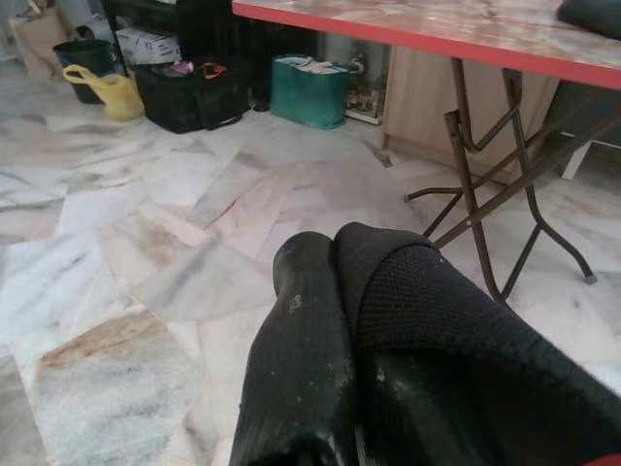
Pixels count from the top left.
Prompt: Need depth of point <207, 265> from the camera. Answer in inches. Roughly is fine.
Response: About 47 inches from the camera.

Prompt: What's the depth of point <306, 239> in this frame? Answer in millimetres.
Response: It's roughly 95 millimetres from the lens.

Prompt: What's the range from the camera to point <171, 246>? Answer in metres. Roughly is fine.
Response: I'd estimate 1.26 metres.

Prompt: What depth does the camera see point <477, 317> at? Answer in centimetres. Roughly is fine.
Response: That's 7 centimetres.

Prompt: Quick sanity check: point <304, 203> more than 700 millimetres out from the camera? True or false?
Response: true

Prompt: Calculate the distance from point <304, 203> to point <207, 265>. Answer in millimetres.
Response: It's about 428 millimetres.

